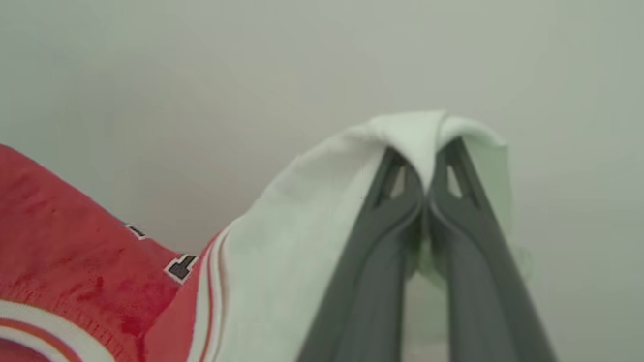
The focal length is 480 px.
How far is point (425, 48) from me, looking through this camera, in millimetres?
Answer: 296 mm.
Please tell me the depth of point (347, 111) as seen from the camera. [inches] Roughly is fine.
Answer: 13 in.
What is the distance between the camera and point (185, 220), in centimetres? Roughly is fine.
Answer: 45 cm.
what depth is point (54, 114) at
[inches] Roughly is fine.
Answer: 19 in.
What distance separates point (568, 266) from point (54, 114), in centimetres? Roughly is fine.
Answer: 46 cm.
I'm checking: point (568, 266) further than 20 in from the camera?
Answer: No.
